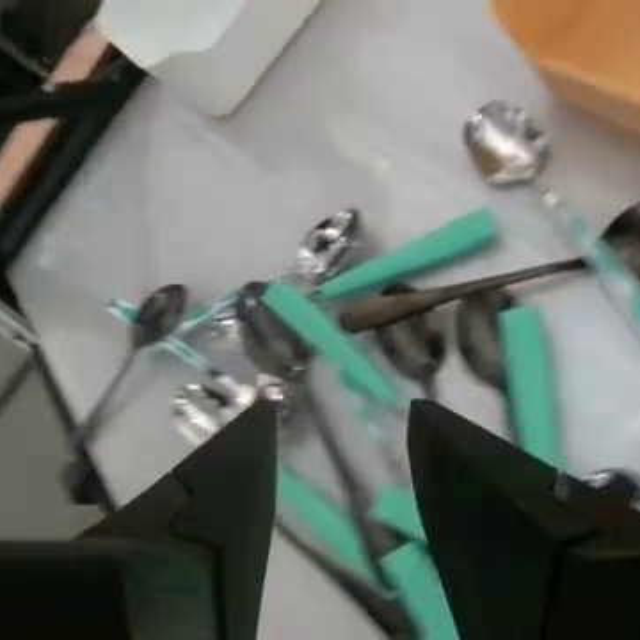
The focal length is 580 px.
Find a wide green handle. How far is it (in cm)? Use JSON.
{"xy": [466, 233], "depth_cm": 31.7}
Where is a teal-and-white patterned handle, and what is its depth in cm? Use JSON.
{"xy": [632, 299], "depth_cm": 26.4}
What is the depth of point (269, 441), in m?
0.087
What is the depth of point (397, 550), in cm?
27.2
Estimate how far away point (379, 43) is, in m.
0.413
